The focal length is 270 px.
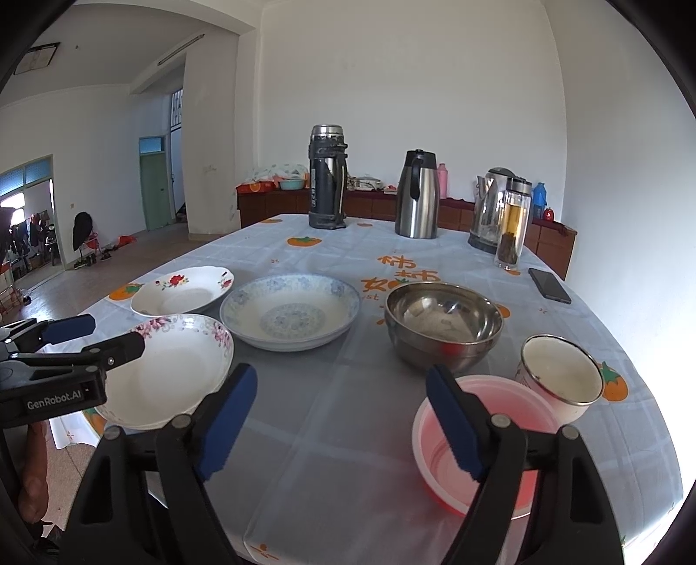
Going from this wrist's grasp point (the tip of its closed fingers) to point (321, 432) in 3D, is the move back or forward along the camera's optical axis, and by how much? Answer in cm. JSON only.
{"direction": "forward", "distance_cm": 6.2}

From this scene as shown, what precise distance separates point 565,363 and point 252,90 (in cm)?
372.2

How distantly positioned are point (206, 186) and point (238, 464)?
13.285 feet

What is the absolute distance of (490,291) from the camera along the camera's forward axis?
0.42 m

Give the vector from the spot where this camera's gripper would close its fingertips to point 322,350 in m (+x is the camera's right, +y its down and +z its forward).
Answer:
(-0.021, 0.020, 0.156)

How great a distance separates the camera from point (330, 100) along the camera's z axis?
2.32 metres

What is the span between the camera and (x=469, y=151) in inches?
83.09

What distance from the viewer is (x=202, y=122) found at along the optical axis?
112.73 inches

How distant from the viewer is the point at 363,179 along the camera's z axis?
8.114ft

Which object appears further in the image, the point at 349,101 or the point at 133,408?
the point at 349,101

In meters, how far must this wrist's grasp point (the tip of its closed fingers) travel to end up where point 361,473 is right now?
0.09

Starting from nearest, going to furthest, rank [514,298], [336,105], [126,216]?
[514,298] < [336,105] < [126,216]

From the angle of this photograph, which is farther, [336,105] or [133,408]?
[336,105]

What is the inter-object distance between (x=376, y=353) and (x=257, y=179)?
286.9 centimetres

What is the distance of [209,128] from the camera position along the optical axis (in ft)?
9.44

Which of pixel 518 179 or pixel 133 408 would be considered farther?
pixel 518 179

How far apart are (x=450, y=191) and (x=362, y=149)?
3.318 feet

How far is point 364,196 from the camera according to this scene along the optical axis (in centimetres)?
229.0

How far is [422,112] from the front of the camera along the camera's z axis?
2091mm

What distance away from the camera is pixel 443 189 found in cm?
226.0

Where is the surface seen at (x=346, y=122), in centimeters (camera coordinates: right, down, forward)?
(7.1, -186.5, 239.4)

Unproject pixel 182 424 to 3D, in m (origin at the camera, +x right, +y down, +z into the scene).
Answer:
(-0.051, 0.041, 0.068)

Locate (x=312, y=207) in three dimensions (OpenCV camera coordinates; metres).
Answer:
(-0.086, -0.278, 0.785)

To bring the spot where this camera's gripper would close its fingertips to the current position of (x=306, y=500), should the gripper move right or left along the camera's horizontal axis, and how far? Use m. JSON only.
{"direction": "left", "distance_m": 0.023}

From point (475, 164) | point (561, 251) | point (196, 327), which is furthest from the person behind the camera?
point (475, 164)

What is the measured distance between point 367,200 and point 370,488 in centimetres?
239.0

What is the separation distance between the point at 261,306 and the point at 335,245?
324 millimetres
